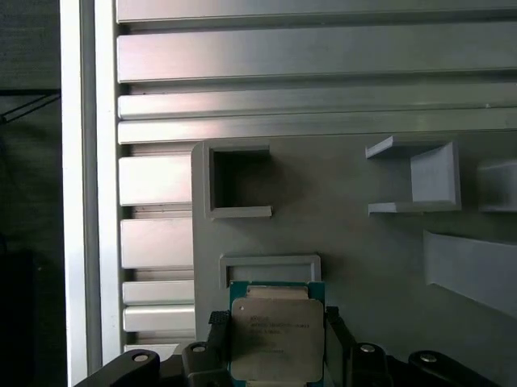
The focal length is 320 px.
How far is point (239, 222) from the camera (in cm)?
19.6
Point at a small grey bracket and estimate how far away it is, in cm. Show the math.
Position in the image: (433, 176)
Edges: (411, 137), (415, 212)
Apparent span = √((415 - 411)² + (212 - 137)²) = 75 px
Physical span ≈ 3.8 cm
Depth = focal length × physical span / apparent span = 320 × 3.8 / 75 = 16.2 cm
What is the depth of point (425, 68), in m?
0.205
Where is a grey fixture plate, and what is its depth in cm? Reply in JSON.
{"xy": [320, 185], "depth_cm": 19.7}
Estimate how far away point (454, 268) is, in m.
0.170
